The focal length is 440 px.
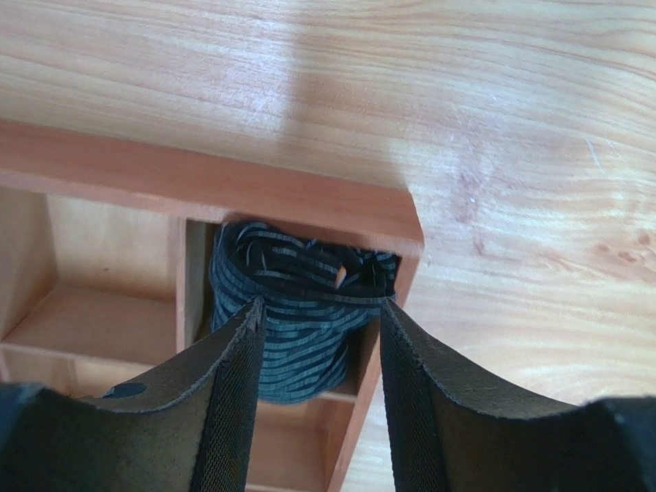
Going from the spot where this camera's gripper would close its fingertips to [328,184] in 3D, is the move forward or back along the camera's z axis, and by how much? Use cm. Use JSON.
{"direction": "forward", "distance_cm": 4.5}

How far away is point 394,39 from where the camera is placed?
17.3 cm

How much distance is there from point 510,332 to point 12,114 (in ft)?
0.879

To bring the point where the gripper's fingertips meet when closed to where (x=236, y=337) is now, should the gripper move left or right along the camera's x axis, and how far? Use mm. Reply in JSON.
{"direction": "left", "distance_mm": 20}

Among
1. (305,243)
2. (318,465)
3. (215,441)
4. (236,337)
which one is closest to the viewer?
(215,441)

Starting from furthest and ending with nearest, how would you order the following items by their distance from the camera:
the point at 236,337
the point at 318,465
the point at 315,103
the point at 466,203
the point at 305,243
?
the point at 318,465
the point at 466,203
the point at 315,103
the point at 305,243
the point at 236,337

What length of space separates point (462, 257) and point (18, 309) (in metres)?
0.216

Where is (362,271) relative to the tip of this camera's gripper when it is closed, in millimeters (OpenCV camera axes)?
(15, -10, 23)

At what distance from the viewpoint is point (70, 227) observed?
219 mm

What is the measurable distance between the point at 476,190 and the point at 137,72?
156mm

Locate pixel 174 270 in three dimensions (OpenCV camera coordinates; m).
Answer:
(-0.080, 0.013, 0.230)

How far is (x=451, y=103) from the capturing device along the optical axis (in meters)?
0.184

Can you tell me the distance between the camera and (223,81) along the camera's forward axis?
18.3cm

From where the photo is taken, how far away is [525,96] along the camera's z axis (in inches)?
7.17

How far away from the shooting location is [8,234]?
0.188 meters

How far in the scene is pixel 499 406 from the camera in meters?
0.064

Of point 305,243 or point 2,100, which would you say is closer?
point 305,243

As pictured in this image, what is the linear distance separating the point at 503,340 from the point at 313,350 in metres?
0.123

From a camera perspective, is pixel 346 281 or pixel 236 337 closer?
pixel 236 337

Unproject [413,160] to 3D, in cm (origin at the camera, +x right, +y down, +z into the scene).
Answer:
(3.8, -3.8, 19.7)

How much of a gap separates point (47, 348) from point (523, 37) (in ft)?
0.797

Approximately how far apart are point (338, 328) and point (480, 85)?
0.372 feet

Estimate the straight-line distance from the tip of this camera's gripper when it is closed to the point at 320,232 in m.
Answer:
0.028

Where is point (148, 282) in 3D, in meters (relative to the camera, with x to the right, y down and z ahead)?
(-0.096, 0.019, 0.235)

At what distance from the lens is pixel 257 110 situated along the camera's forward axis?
18.9 cm

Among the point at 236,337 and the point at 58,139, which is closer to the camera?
the point at 236,337

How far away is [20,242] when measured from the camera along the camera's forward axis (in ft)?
0.647
